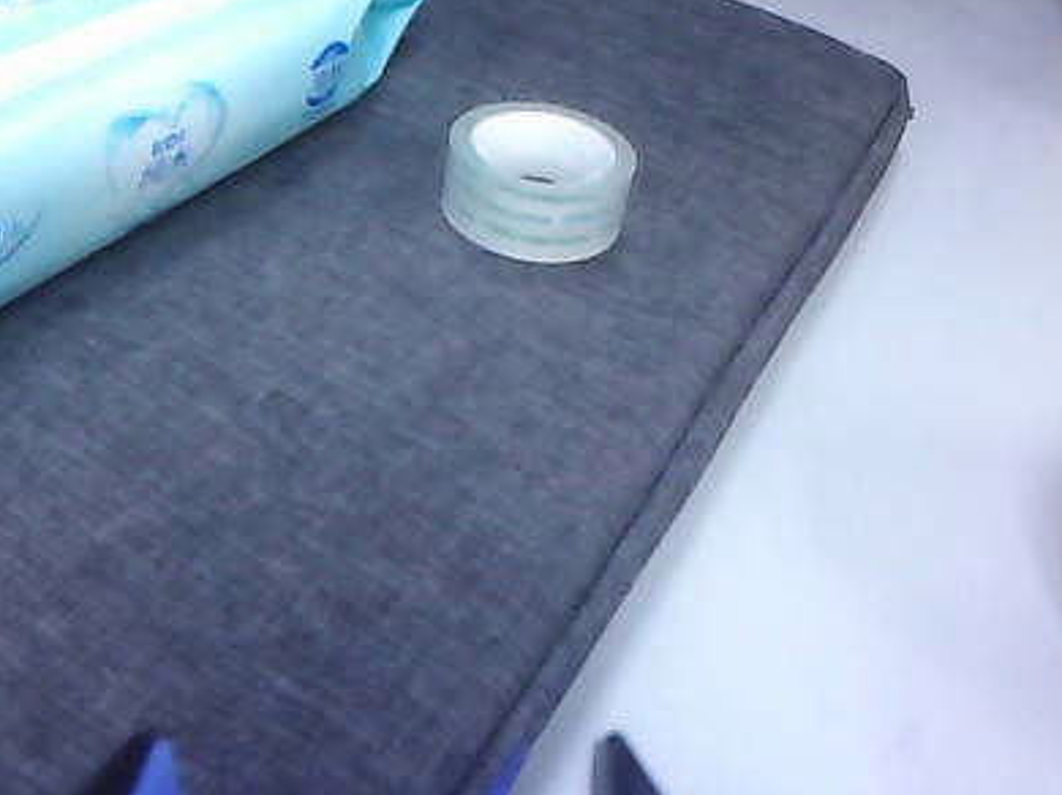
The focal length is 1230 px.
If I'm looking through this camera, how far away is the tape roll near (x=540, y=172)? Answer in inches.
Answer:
approximately 11.6 in
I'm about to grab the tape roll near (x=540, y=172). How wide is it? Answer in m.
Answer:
approximately 0.044 m
